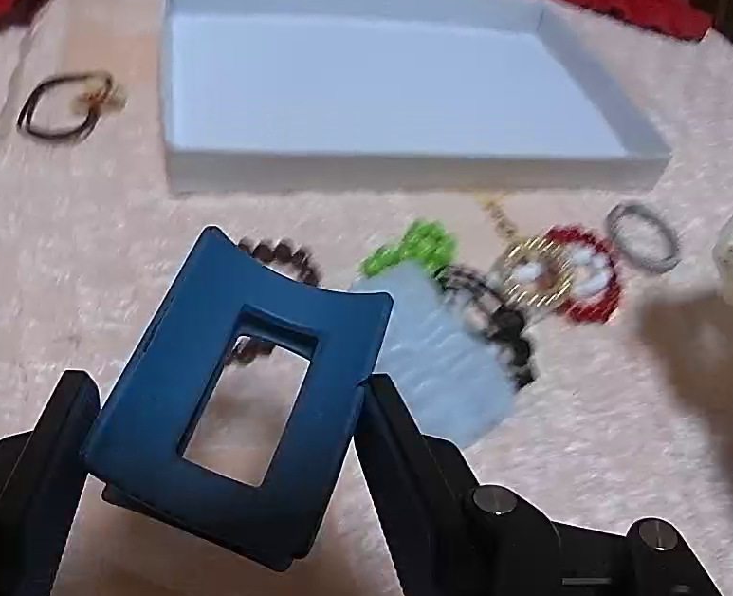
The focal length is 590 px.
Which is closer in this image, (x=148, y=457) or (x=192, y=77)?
(x=148, y=457)

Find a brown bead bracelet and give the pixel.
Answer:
(280, 257)

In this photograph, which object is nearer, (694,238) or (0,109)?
(0,109)

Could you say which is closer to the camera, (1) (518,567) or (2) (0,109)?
(1) (518,567)

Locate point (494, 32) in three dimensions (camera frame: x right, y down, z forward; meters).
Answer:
(0.125, -0.230, 0.480)

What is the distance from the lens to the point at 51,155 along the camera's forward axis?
284 millimetres

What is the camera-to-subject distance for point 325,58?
393mm

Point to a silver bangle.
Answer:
[645, 236]

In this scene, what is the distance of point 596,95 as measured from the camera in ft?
1.438

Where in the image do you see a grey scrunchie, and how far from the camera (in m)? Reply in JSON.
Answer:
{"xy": [441, 360], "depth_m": 0.225}

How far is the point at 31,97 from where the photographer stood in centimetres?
29.3

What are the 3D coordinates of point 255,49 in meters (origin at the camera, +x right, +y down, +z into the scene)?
(-0.074, -0.176, 0.383)

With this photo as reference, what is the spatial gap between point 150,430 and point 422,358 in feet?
0.449

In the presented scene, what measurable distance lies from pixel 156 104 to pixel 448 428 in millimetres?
260

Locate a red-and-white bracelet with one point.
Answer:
(578,284)

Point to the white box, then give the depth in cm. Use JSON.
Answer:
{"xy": [398, 103], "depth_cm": 37.6}

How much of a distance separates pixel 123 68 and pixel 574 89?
0.356 m

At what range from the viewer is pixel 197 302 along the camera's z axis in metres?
0.120

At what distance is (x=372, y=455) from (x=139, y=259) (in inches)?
7.61

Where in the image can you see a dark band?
[66,108]

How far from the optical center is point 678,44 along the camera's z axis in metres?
0.605

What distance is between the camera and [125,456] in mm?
99

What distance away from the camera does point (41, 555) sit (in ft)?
0.229
